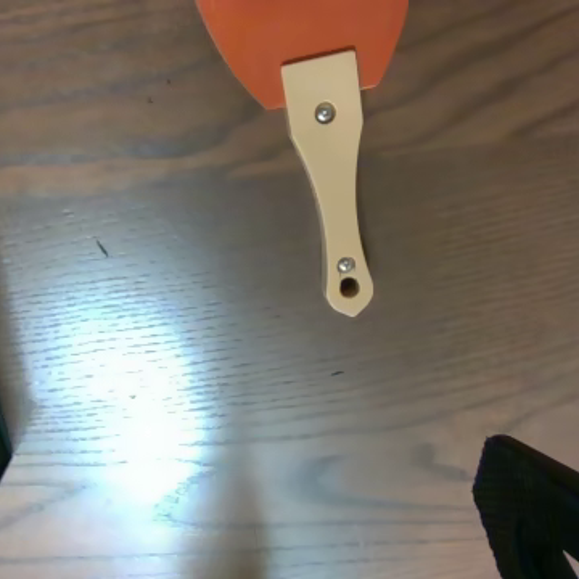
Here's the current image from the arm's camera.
[request] Alignment to the spatula at x=330, y=179, two components please: lateral and vertical.
[reply] 2.0 inches right / 0.6 inches up
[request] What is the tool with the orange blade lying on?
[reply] It is lying on a brown wood-grained surface.
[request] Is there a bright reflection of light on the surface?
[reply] Yes, there is a bright reflection of light on the surface.
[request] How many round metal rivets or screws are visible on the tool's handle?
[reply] Two
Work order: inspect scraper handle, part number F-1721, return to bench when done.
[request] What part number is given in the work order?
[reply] The part number is F-1721.
